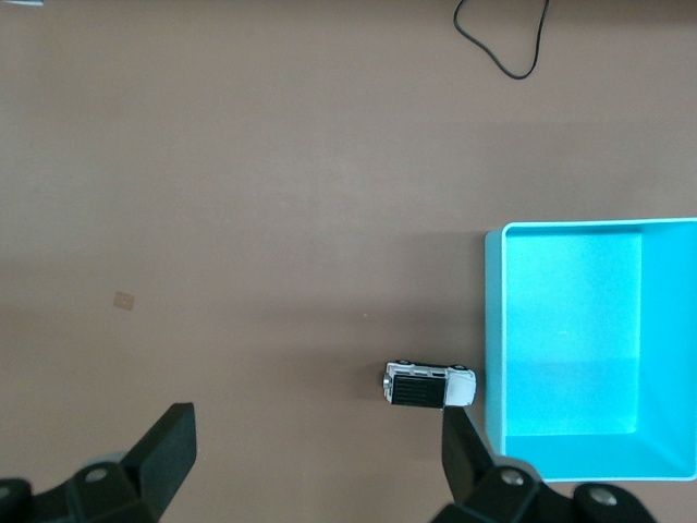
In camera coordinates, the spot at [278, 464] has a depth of 62 cm.
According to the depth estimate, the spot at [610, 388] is 60 cm from the camera.
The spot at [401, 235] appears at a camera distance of 60 cm.
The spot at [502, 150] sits 59 cm from the camera.
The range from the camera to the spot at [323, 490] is 62 cm.
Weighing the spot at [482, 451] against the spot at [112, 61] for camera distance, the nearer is the spot at [482, 451].
